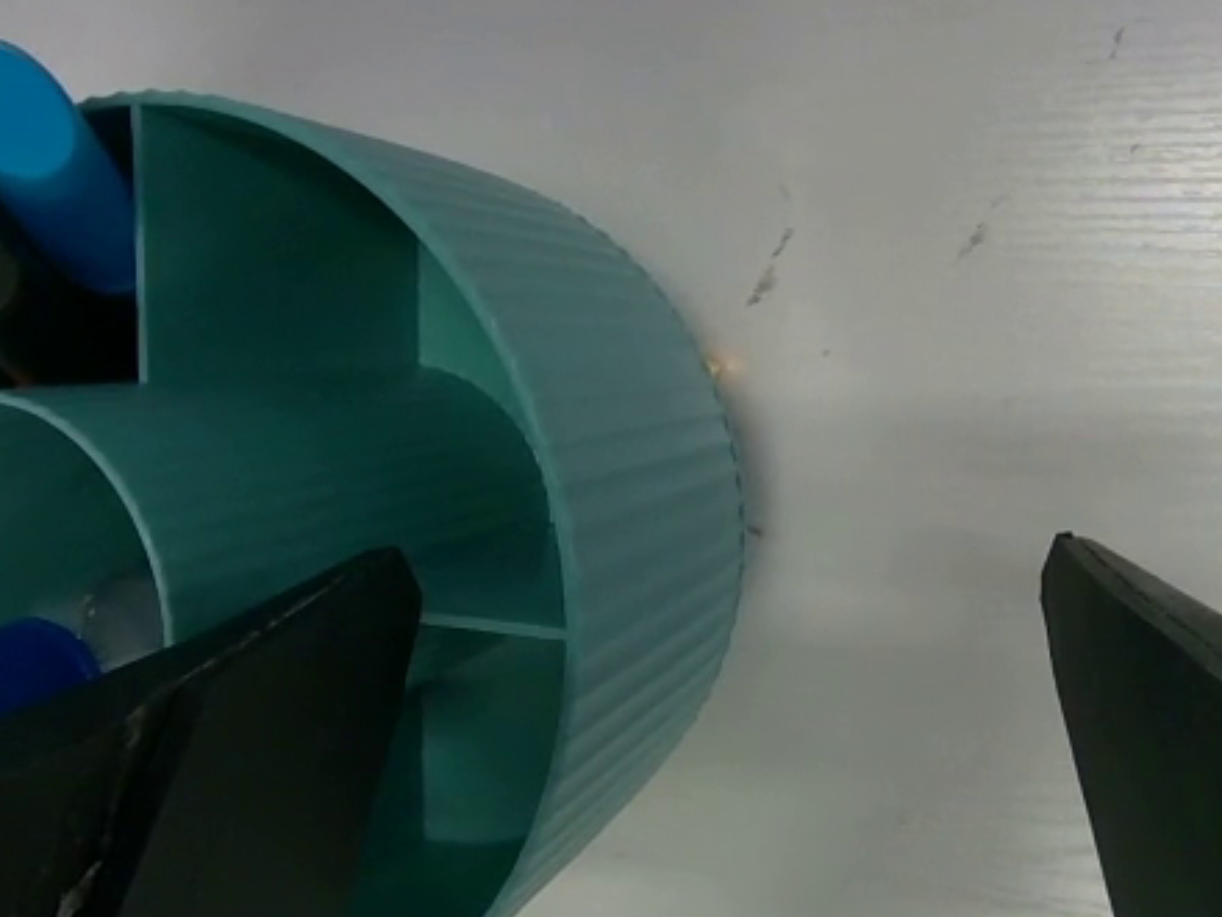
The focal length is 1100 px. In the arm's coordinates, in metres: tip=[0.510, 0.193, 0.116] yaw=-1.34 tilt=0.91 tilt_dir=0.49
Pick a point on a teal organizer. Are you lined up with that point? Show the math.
Teal organizer: pixel (392, 348)
Going straight down, the gripper lands at: (874, 512)
Gap right in the picture ≈ -0.082 m
Gap up in the picture ≈ 0.034 m
Picture right, in the arm's axes = (cos(yaw), sin(yaw)) = (cos(-1.34), sin(-1.34)) = (0.229, -0.973)
Picture up, in the arm's axes = (-sin(yaw), cos(yaw)) = (0.973, 0.229)
Move = gap right × picture right + gap up × picture up = -0.082 × (0.229, -0.973) + 0.034 × (0.973, 0.229) = (0.014, 0.088) m
Goal = tip + move = (0.510, 0.193) + (0.014, 0.088) = (0.524, 0.281) m
Distance to move = √(0.014² + 0.088²) = 0.089 m
Lined up (within 0.02 m)? 0.089 ≥ 0.02, so no
